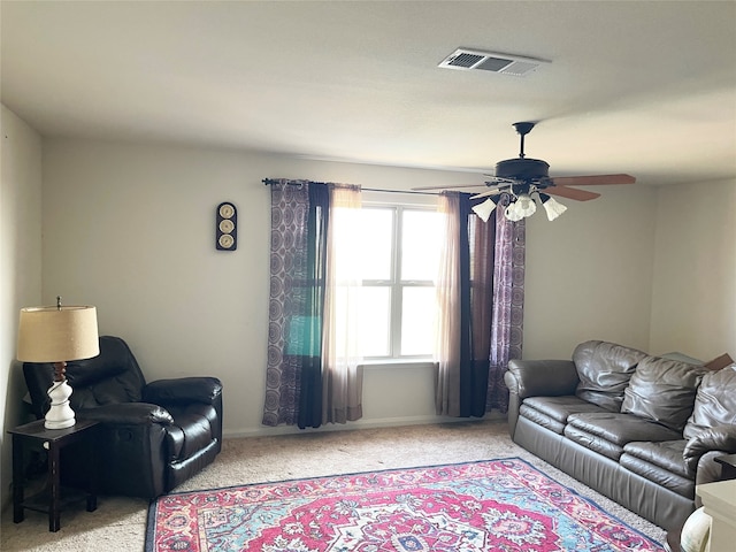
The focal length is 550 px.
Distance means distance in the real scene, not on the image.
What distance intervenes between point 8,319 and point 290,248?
212 cm

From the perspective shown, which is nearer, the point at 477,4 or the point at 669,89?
the point at 477,4

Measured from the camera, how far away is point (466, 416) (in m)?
5.28

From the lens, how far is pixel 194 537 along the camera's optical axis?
3.04m

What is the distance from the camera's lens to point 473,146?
4.20 m

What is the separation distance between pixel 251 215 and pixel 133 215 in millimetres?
937

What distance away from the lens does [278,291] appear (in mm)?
4742

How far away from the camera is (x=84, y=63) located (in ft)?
8.29

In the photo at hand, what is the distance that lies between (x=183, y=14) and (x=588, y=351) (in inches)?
173

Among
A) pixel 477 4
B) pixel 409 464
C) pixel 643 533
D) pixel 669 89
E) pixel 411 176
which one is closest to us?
pixel 477 4

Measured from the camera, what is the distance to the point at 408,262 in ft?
17.5

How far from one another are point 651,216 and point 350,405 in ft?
13.0

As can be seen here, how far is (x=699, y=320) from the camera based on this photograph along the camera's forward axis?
5.64m

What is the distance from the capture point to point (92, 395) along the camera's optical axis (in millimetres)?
3887

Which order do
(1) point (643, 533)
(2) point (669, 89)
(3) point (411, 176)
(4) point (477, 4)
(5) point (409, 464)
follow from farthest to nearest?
(3) point (411, 176)
(5) point (409, 464)
(1) point (643, 533)
(2) point (669, 89)
(4) point (477, 4)

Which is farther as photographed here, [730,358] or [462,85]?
[730,358]

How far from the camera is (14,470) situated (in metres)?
3.02

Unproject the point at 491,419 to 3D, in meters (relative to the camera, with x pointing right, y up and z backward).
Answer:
(1.24, -1.44, -5.51)

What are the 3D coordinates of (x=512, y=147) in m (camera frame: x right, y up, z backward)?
(1.11, 0.99, -4.22)

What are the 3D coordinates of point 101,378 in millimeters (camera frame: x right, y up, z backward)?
(-1938, -749, -3992)

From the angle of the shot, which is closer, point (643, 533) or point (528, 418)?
point (643, 533)

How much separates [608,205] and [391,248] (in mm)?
2515

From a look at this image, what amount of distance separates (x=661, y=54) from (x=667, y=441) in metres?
2.64
